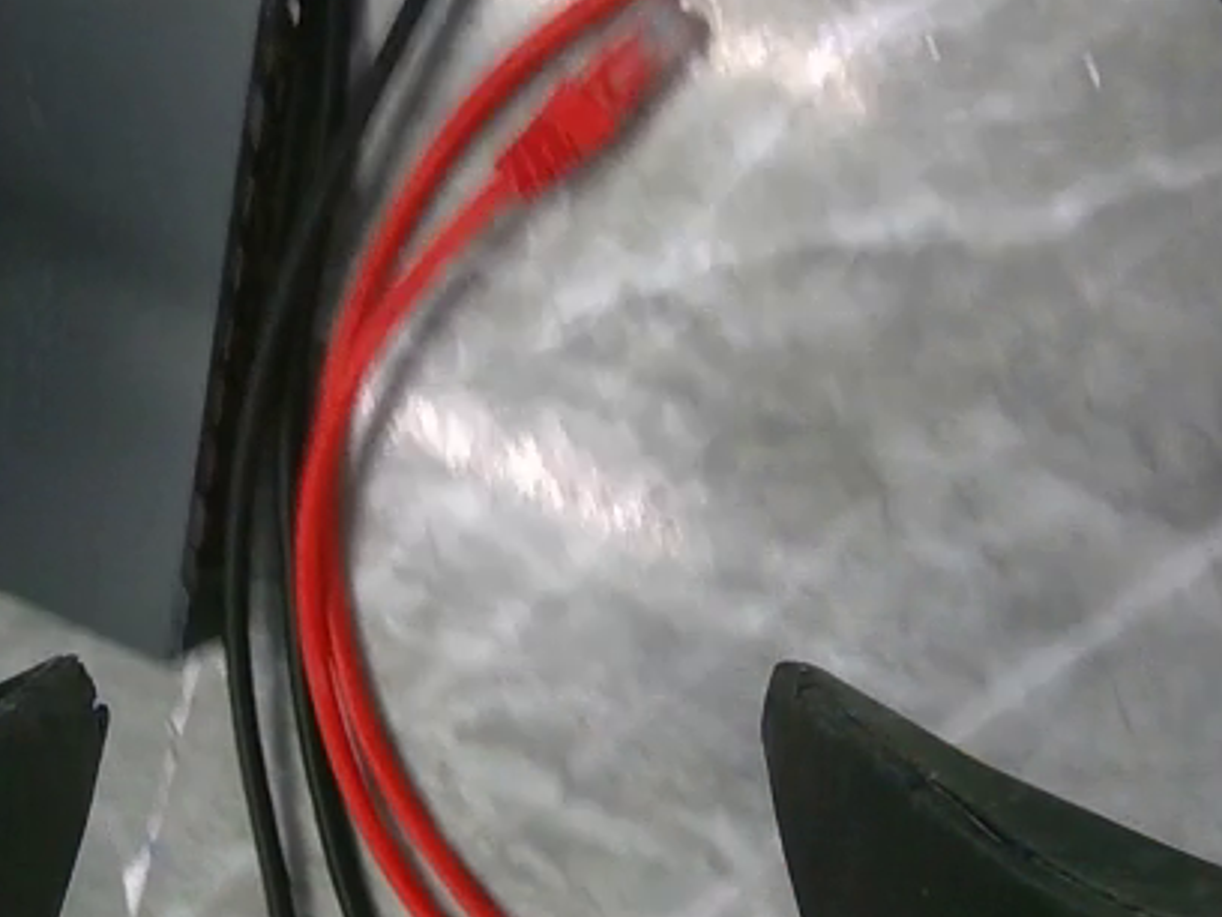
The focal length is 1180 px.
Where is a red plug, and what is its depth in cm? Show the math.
Location: (657, 40)
Edge pixels: (509, 188), (687, 10)
Size in the image = sqrt((687 - 509)^2 + (188 - 10)^2) = 252 px
Physical size ≈ 4.5 cm
Distance from the camera = focal length * physical size / size in the image = 1180 * 4.5 / 252 = 21.1 cm
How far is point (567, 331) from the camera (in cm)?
23.9
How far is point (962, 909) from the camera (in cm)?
9.0
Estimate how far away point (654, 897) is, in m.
0.261
